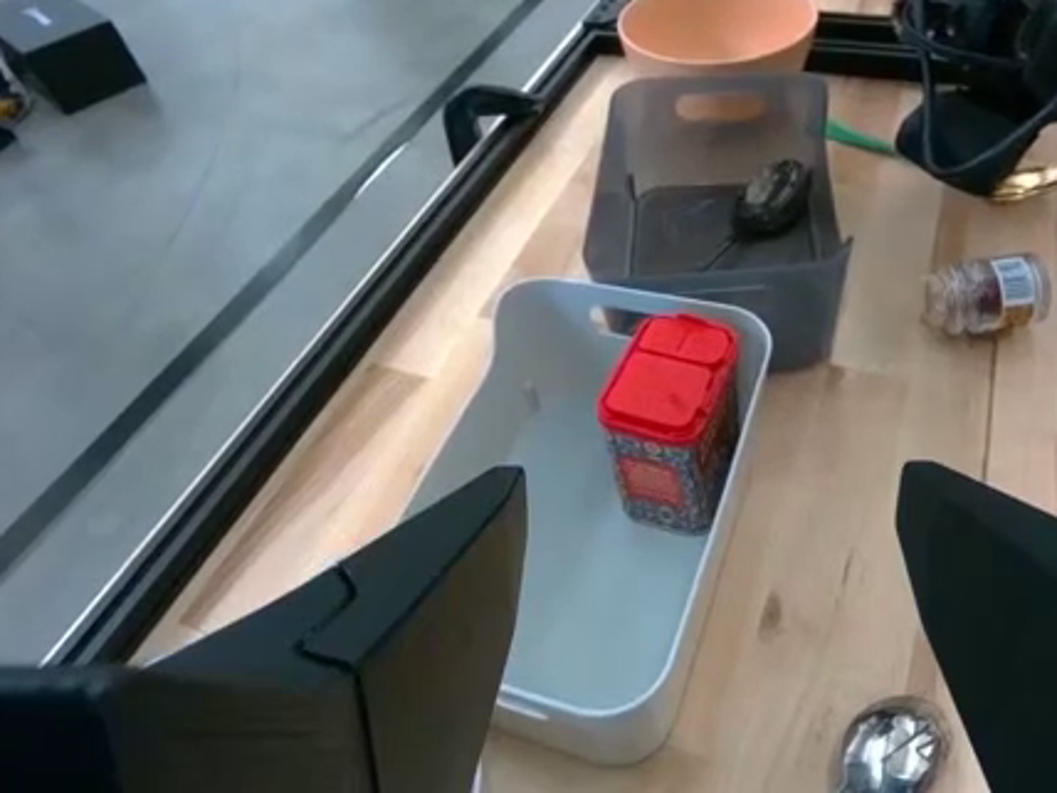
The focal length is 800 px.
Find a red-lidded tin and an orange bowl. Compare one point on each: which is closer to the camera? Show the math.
Red-lidded tin: pixel (668, 401), depth ≈ 33.4 cm
Orange bowl: pixel (717, 25), depth ≈ 65.2 cm
Depths: 33.4 < 65.2
Answer: red-lidded tin
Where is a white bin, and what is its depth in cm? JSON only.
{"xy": [618, 579], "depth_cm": 37.4}
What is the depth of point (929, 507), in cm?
9.7
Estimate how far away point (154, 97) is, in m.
2.760
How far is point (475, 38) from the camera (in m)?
2.861
